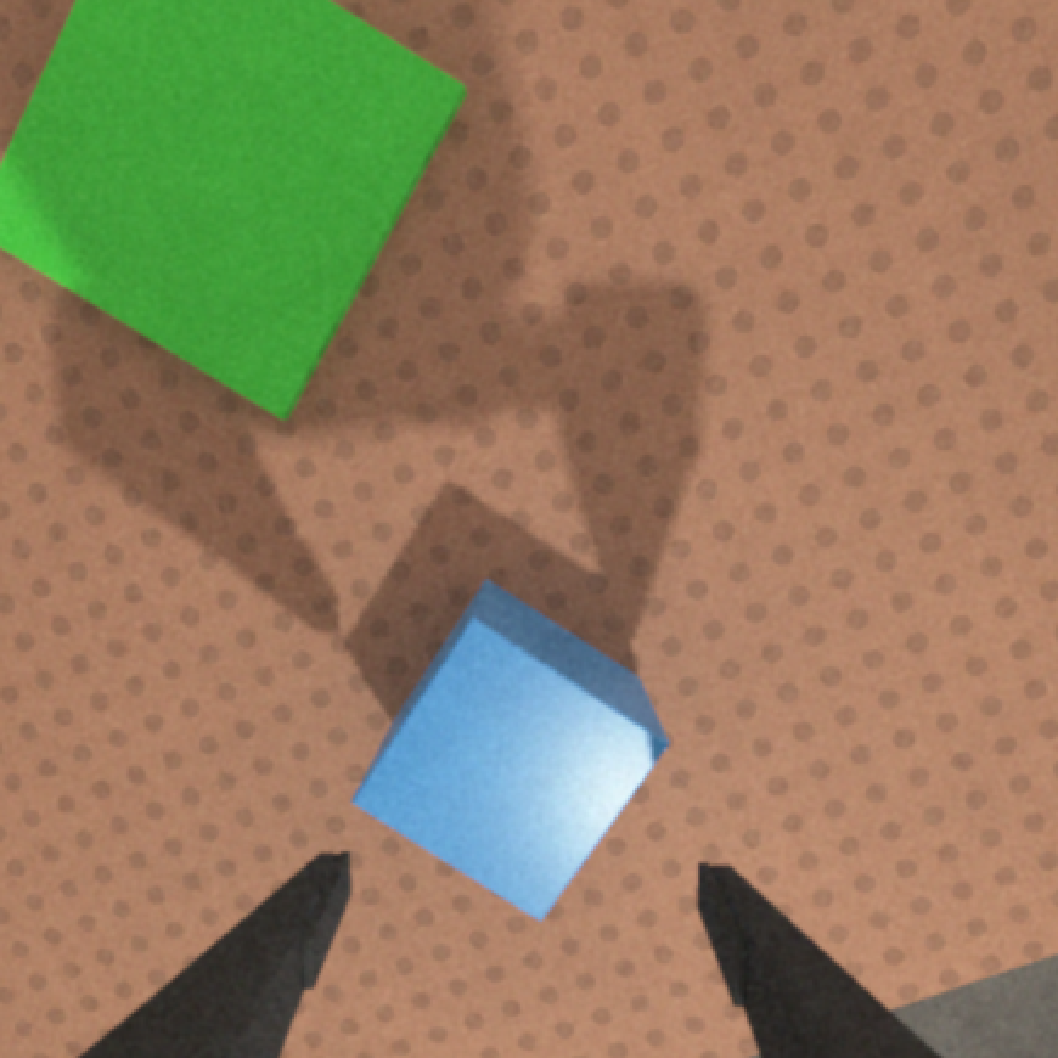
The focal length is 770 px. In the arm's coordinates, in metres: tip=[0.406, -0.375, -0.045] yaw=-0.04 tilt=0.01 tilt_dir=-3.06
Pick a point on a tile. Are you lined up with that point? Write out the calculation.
Tile: pixel (215, 154)
Spot straight below the gripper: (523, 824)
Error right in the image: about -0.080 m
Error up in the image: about 0.153 m
Image right, in the arm's axes = (cos(yaw), sin(yaw)) = (cos(-0.04), sin(-0.04)) = (0.999, -0.040)
Image up, in the arm's axes = (-sin(yaw), cos(yaw)) = (0.040, 0.999)
Move = error right * image right + error up * image up = -0.080 * (0.999, -0.040) + 0.153 * (0.040, 0.999) = (-0.074, 0.156) m
New position = tip + move = (0.406, -0.375) + (-0.074, 0.156) = (0.332, -0.219) m
Length of the move = sqrt((-0.074)^2 + 0.156^2) = 0.173 m
Lined up (within 0.02 m)? 0.173 >= 0.02, so no
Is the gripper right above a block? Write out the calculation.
Block: pixel (514, 752)
Spot straight below the gripper: (523, 824)
Error right in the image: about -0.002 m
Error up in the image: about 0.017 m
Image right, in the arm's axes = (cos(yaw), sin(yaw)) = (cos(-0.04), sin(-0.04)) = (0.999, -0.040)
Image up, in the arm's axes = (-sin(yaw), cos(yaw)) = (0.040, 0.999)
Move = error right * image right + error up * image up = -0.002 * (0.999, -0.040) + 0.017 * (0.040, 0.999) = (-0.001, 0.017) m
New position = tip + move = (0.406, -0.375) + (-0.001, 0.017) = (0.405, -0.358) m
Length of the move = sqrt((-0.001)^2 + 0.017^2) = 0.017 m
Lined up (within 0.02 m)? 0.017 < 0.02, so yes
